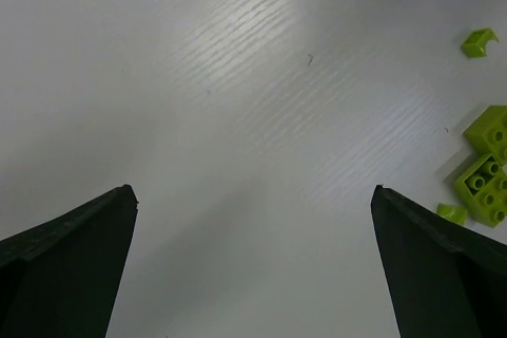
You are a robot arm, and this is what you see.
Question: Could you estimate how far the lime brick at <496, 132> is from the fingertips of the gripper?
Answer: 22.0 cm.

